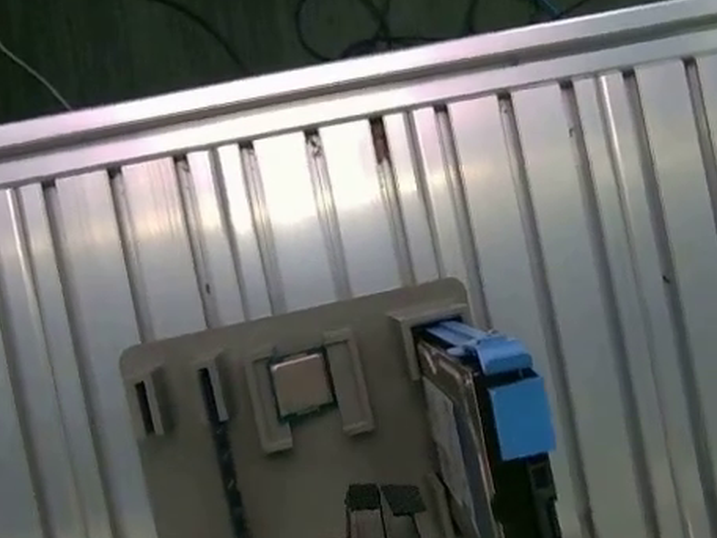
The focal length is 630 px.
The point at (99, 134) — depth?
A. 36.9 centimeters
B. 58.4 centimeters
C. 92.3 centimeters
A
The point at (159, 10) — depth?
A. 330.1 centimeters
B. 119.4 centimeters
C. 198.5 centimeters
B
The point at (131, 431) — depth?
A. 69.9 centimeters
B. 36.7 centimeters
B
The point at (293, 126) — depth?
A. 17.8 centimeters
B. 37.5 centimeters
B
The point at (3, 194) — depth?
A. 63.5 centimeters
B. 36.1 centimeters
B
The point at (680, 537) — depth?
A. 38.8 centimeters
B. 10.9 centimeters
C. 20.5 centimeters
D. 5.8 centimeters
A
